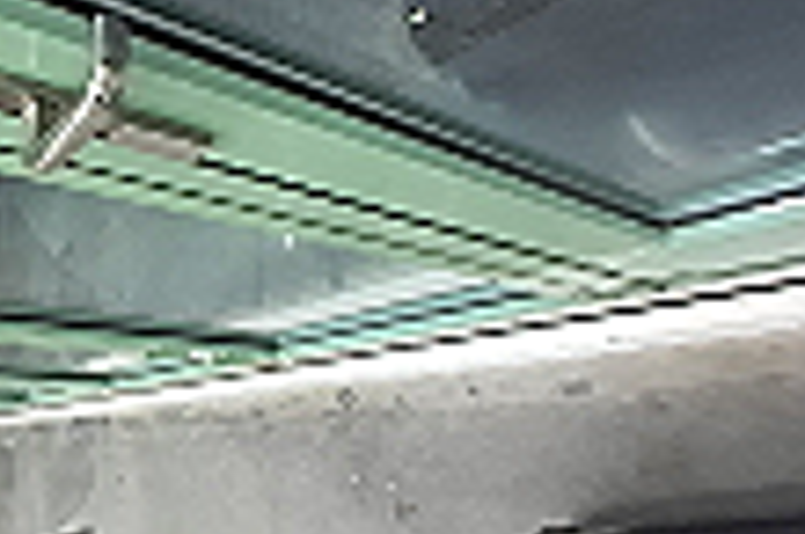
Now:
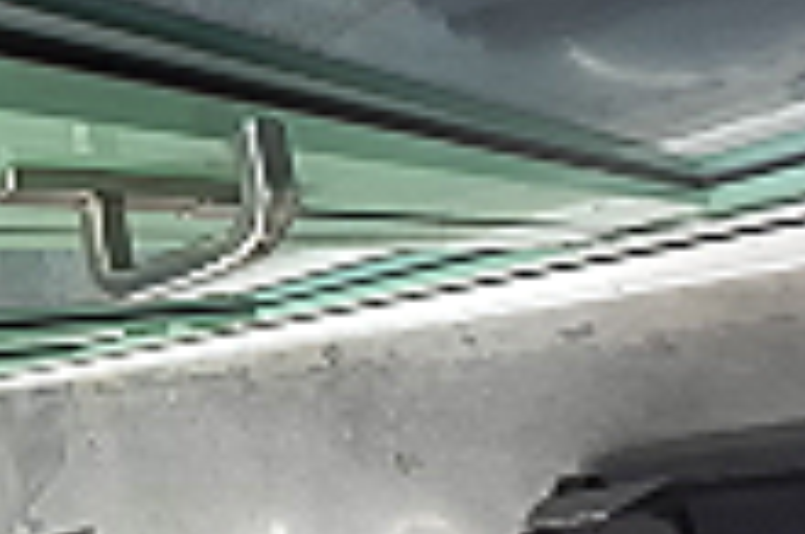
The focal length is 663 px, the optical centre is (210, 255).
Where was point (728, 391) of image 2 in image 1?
[716, 452]
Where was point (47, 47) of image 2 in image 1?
out of view
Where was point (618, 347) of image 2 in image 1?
[613, 404]
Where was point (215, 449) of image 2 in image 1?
[229, 489]
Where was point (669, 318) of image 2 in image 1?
[664, 376]
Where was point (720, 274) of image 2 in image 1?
[713, 333]
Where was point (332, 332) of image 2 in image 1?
[352, 376]
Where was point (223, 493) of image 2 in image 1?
out of view
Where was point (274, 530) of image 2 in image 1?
out of view
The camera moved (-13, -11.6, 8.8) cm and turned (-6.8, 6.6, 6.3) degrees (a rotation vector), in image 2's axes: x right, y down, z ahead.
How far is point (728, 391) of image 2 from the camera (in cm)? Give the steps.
Same point in image 1: (716, 452)
Lens distortion: small
With the camera's turn undone = (716, 452) rotated by (6.8, -6.6, -6.3) degrees = (608, 311)
Disparity in x = 608 - 728 = -120 px
Pixels from centre = 608 - 210 = 398 px
Depth = (focal length * move right - pixels from centre * move ahead) / disparity = (663 * (-13) - 398 * 8.8) / (-120) = (-8619 - 3502.4) / (-120) = -12121.4 / (-120) = 101.0 cm
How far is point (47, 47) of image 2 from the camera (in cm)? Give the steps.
Same point in image 1: out of view, so can't triangulate
Estimated depth: about 28.2 cm
